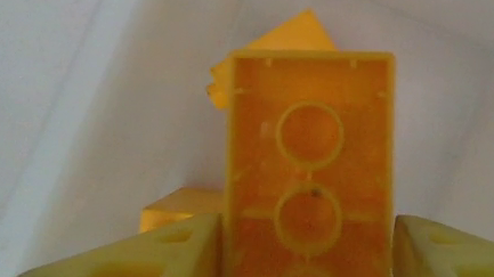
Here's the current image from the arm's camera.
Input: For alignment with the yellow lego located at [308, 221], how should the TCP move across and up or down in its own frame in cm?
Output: Left: 0.1 centimeters, up: 0.9 centimeters
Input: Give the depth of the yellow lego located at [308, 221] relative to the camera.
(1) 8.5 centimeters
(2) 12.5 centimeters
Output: 1
